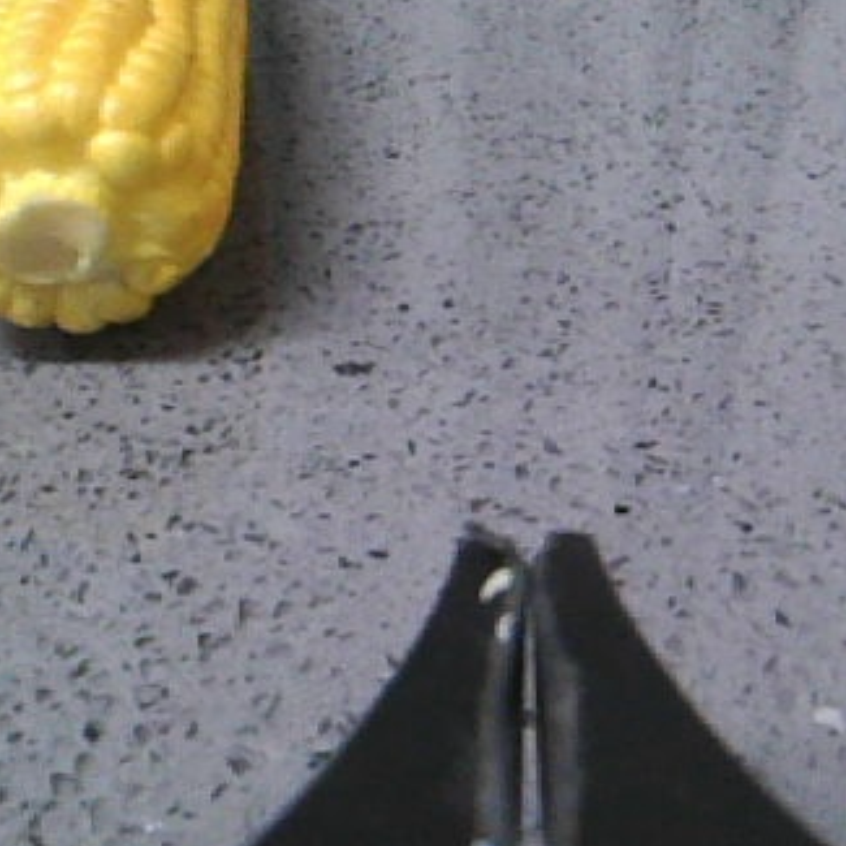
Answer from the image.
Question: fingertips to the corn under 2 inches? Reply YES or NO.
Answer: NO.

